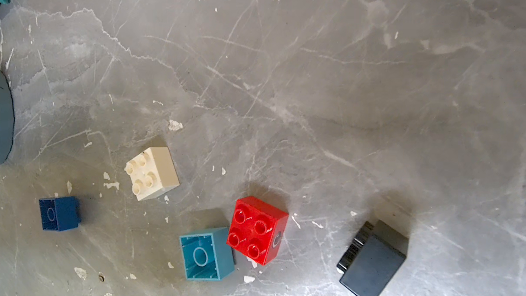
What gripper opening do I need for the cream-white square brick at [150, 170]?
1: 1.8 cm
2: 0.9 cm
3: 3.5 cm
3
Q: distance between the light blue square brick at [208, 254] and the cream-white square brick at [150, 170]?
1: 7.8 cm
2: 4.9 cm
1
